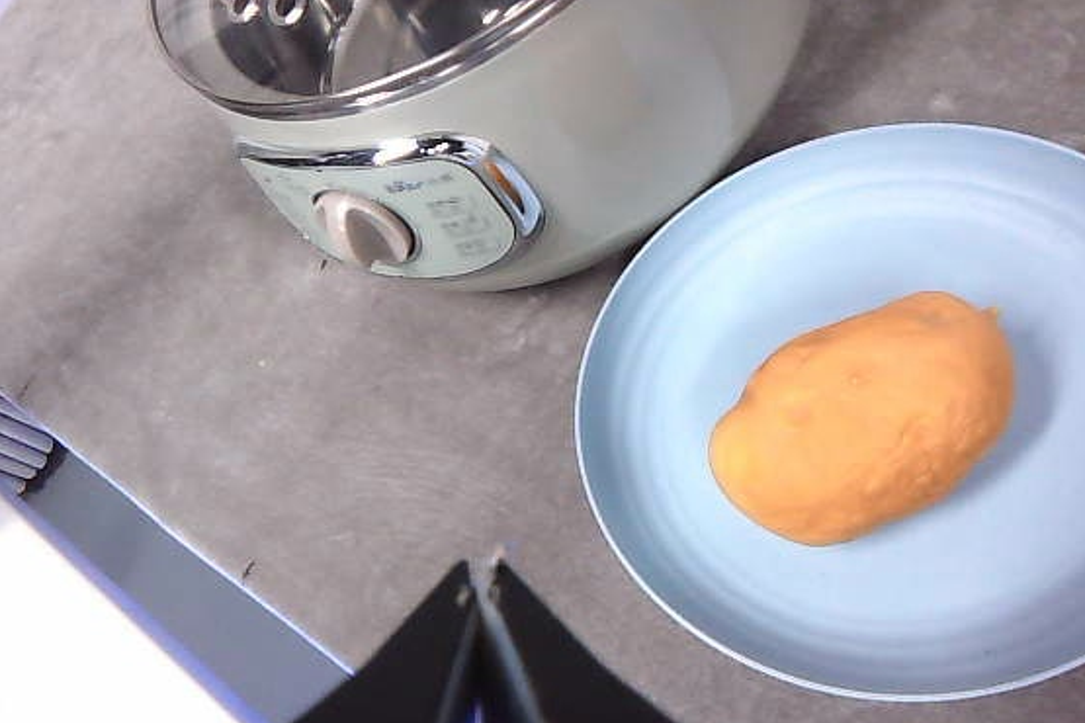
Suppose the steamer is dragged straight away from the potato. Which way does it move in the camera's view, left or right?
Answer: left
Along the camera's left-right direction, which way would the steamer have to move to get closer to the potato: right or left?
Answer: right
If a level laser beam moves upward across the image from its bottom, which of the potato or the steamer does it cross first?
Answer: the potato
